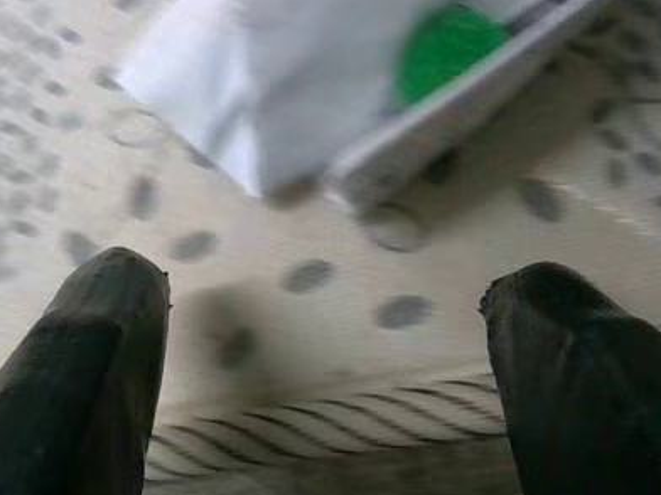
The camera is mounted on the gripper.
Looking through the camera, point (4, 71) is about 14.2 cm away.
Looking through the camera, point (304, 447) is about 11.4 cm away.
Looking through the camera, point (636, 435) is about 6.6 cm away.
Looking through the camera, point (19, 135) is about 13.7 cm away.
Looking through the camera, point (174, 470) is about 11.7 cm away.
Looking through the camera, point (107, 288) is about 8.6 cm away.
